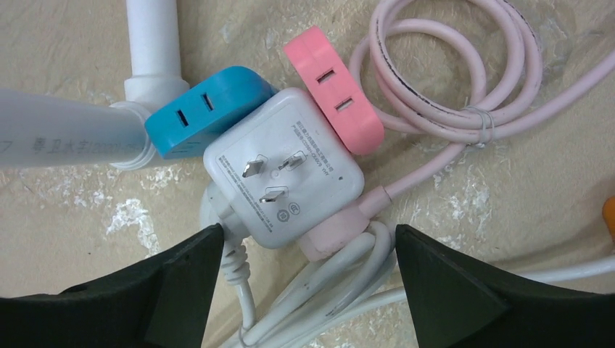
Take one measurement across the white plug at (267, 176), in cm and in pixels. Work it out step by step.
Real size ~ 5.4 cm
Opposite edges: (233, 126), (305, 232)
Size in pixels = sqrt((305 - 233)**2 + (232 - 126)**2) = 128 px
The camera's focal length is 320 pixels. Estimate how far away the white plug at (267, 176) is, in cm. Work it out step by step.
Depth = focal length * real size / size in pixels = 320 * 5.4 / 128 = 13.5 cm
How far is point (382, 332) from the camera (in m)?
0.197
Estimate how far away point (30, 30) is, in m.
0.200
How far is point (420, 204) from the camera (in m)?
0.188
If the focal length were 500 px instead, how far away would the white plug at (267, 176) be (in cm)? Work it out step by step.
Depth = focal length * real size / size in pixels = 500 * 5.4 / 128 = 21.1 cm
